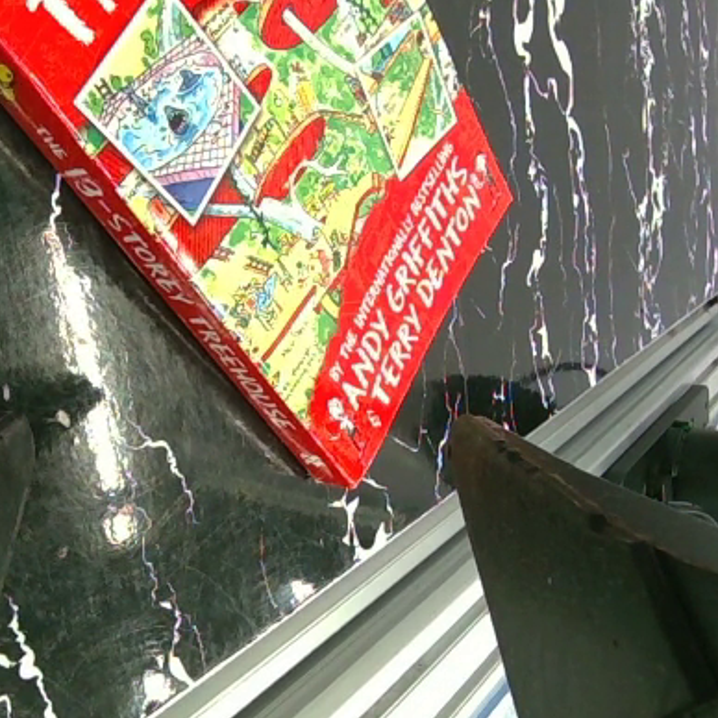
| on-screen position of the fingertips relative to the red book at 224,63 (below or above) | below |
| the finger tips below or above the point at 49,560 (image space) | above |
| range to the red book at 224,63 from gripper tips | 8.8 cm |
